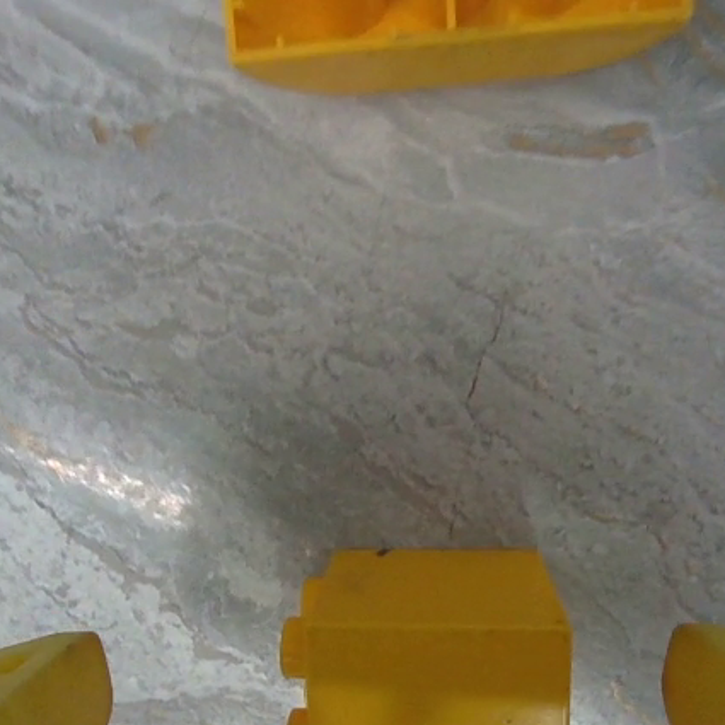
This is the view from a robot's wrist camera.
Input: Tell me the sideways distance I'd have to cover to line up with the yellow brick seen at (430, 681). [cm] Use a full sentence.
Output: Relative to the jaws, the side-to-side position of the yellow brick seen at (430, 681) is 0.6 centimeters to the right.
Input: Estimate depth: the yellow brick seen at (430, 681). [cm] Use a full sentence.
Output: The yellow brick seen at (430, 681) appears at a camera distance of 9.5 centimeters.
